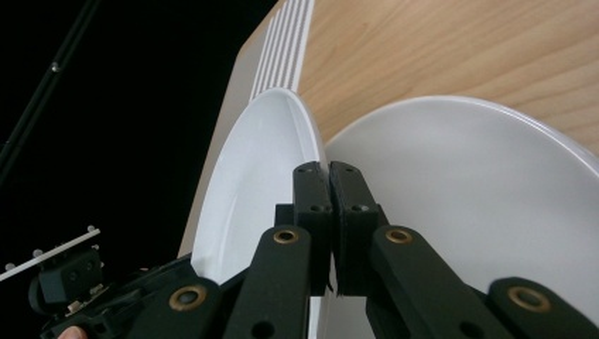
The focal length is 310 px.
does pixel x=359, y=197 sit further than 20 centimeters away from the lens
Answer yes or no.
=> no
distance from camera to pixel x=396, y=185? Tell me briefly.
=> 16.3 centimeters, roughly.
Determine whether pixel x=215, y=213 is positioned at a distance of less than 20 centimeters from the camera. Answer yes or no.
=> no
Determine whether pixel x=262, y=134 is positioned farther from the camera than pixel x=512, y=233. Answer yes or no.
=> yes
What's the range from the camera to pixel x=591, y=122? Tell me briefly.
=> Somewhere near 11.2 centimeters.
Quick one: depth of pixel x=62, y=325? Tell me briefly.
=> 22.9 centimeters.
